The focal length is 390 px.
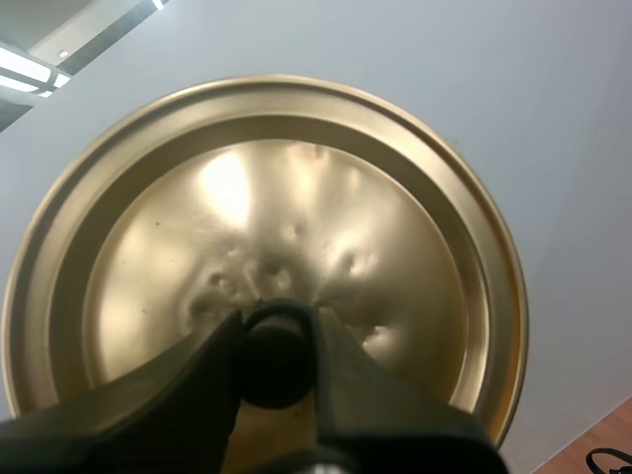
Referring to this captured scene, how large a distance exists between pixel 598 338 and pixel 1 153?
76.5 centimetres

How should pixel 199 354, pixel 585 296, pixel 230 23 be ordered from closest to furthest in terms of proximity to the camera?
pixel 199 354 → pixel 230 23 → pixel 585 296

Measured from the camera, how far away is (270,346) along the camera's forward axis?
0.367ft

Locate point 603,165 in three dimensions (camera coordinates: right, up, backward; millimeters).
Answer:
(356, 89, -482)

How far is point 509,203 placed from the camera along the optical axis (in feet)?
1.538

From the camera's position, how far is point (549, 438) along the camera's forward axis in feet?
1.886

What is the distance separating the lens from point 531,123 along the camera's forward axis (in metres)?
0.451

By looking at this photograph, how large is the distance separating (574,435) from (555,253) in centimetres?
30.8

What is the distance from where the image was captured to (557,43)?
0.435 metres

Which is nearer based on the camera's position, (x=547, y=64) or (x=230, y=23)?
(x=230, y=23)

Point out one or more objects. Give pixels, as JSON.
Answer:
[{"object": "gold lid", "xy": [296, 198]}]

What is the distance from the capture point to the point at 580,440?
0.576 metres

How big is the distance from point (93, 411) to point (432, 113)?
0.430m

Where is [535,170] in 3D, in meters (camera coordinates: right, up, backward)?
(0.260, 0.080, -0.466)

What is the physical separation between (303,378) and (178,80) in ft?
1.158

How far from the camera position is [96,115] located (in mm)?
370

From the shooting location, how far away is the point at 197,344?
9.5 centimetres

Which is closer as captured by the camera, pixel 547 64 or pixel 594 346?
pixel 547 64
